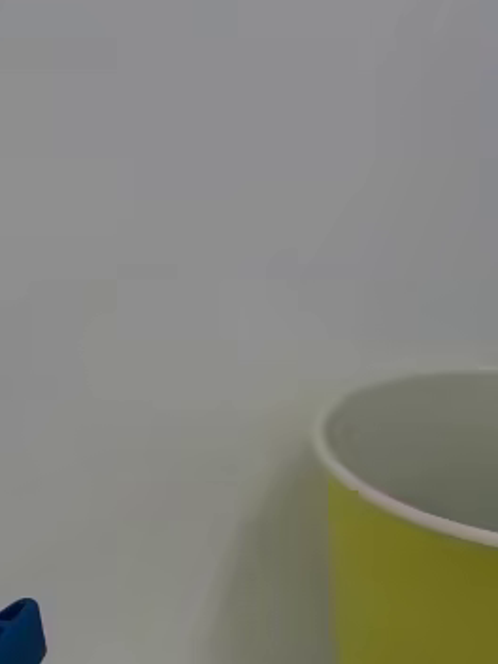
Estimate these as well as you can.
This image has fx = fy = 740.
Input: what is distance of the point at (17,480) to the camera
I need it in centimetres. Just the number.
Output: 39.9
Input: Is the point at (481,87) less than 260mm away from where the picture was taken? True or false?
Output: false
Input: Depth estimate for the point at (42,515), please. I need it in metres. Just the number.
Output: 0.407
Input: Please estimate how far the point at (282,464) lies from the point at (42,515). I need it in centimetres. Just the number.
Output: 13.4
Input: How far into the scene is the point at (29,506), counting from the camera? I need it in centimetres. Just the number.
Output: 40.4
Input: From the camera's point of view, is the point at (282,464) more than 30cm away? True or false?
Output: true
